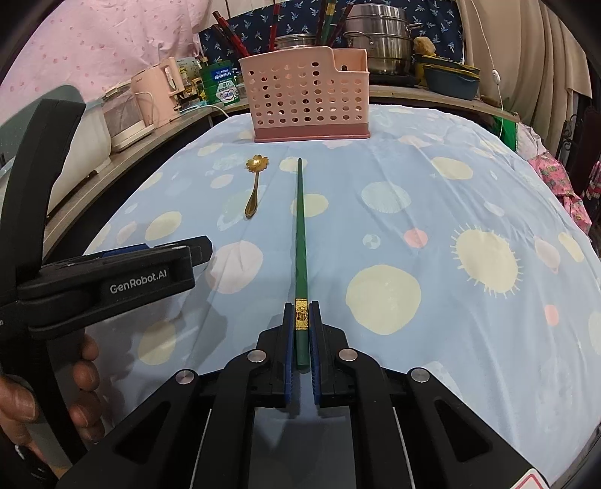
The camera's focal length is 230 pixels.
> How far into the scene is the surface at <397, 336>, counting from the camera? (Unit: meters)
Estimated at 0.113 meters.
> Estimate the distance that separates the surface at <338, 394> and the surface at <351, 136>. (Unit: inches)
About 13.3 inches apart.
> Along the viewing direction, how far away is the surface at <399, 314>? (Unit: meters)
That's 0.122 meters.
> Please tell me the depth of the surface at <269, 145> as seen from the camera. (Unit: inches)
I'd estimate 12.6 inches.
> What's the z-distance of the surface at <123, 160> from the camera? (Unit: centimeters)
I'd say 36.2 centimeters.
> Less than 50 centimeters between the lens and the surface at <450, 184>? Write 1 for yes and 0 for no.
1
